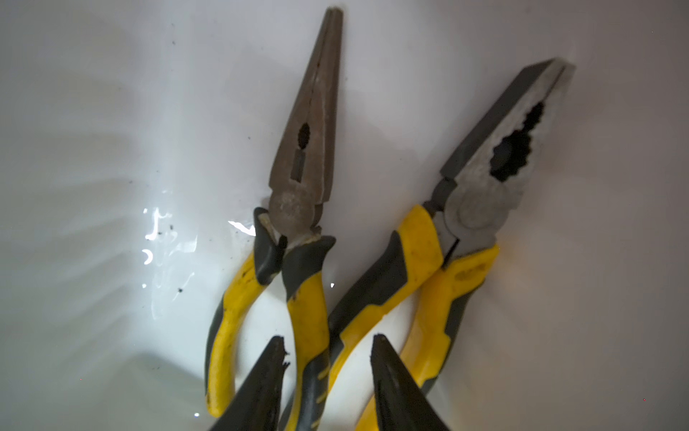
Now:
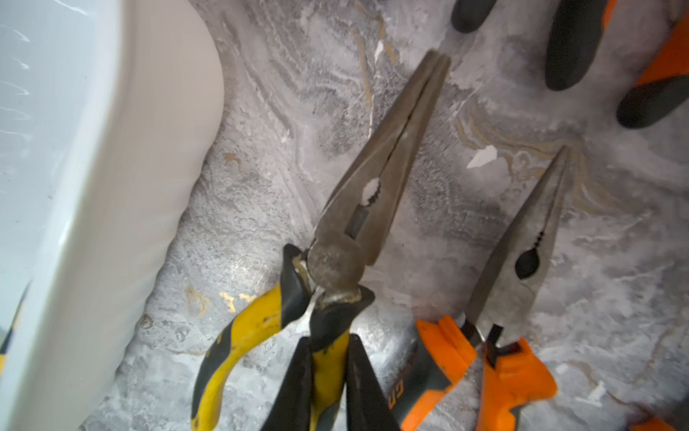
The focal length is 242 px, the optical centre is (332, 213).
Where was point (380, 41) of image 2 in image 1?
out of view
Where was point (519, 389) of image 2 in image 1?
moved
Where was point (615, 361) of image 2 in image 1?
out of view
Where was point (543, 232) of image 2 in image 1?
moved
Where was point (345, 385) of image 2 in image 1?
on the gripper
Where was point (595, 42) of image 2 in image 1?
out of view
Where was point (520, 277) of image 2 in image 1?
moved
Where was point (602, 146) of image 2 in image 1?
out of view
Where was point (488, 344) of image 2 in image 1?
on the gripper
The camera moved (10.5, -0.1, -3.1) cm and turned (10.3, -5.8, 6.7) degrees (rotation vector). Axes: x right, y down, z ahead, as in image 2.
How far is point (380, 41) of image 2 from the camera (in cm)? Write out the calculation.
Match in image 1: out of view, so can't triangulate
Estimated depth ≈ 10.2 cm
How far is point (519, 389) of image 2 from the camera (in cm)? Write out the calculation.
Match in image 1: it moved, so can't triangulate
Estimated depth ≈ 9.6 cm
